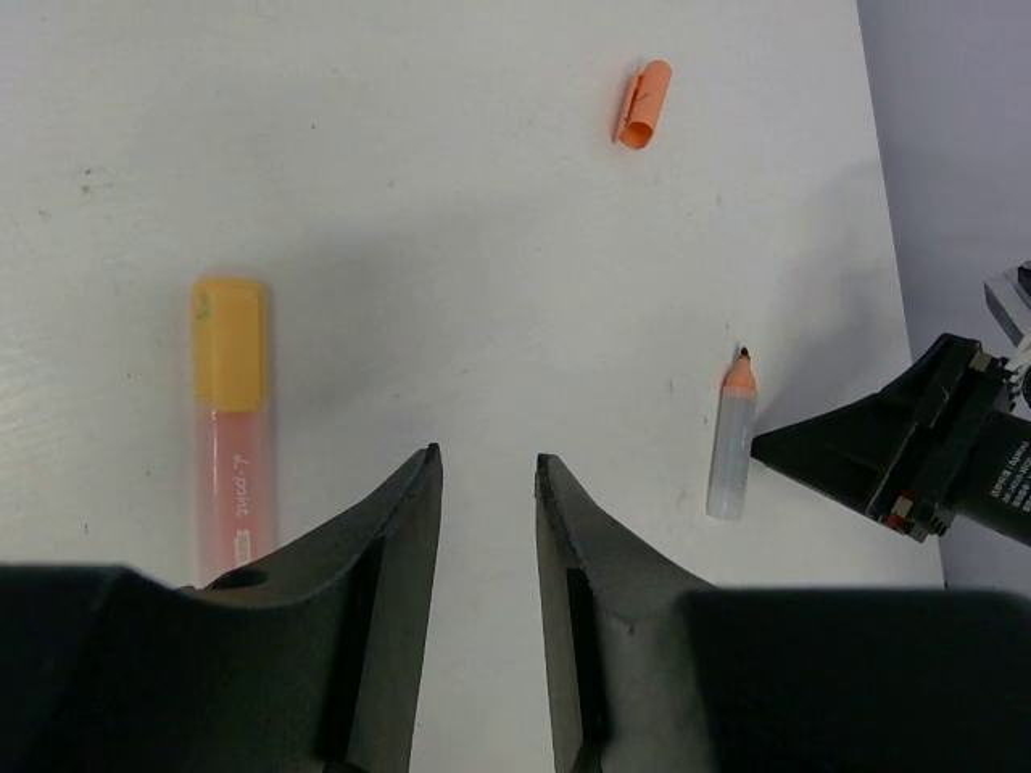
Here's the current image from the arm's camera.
Prompt: Where would you grab the yellow cap near column 231, row 306, its left or right side, to pull it out toward the nearest side edge of the image?
Response: left

Prompt: Subtracting the camera distance of the yellow cap near column 231, row 306 from that of the orange cap near column 646, row 95, is the result negative or positive?
Response: positive

Prompt: Project the centers of the orange cap near column 646, row 95 and the yellow cap near column 231, row 306 onto the image's horizontal axis. Which end of the resulting interval, left or right, comes from the yellow cap near column 231, row 306?
Response: left

Prompt: If two balls were rolled at equal speed straight from the camera, one to the yellow cap near column 231, row 306 and one to the orange cap near column 646, row 95, which object would be hit first, the orange cap near column 646, row 95 or the yellow cap near column 231, row 306?
Response: the yellow cap

